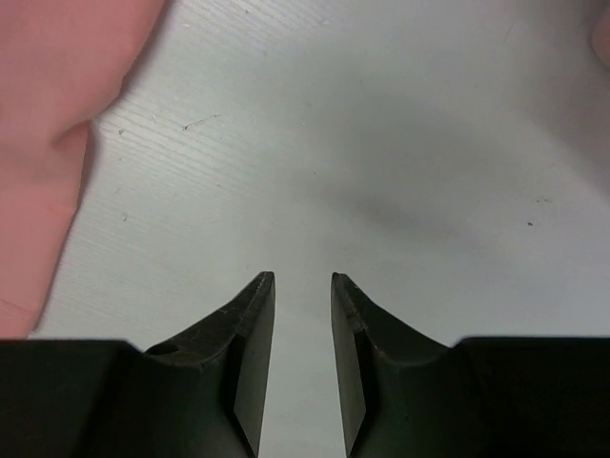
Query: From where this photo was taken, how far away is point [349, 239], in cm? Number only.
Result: 23.6
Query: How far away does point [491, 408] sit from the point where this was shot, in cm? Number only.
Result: 3.0
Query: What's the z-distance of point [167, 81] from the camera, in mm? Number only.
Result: 194
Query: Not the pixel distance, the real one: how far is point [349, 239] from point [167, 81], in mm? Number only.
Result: 137
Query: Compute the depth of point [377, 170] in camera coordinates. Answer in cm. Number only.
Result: 21.8
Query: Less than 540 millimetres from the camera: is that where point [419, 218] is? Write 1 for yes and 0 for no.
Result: 1
